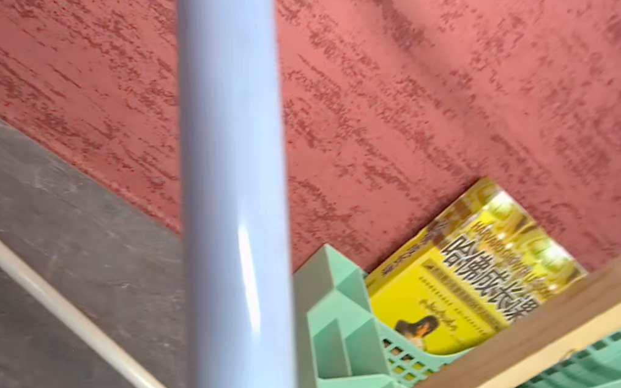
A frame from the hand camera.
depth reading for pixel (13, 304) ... 11 inches
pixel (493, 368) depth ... 10 inches
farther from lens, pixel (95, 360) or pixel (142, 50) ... pixel (142, 50)
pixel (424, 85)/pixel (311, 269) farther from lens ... pixel (311, 269)
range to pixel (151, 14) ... 15 inches
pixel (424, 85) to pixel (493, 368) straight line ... 11 inches
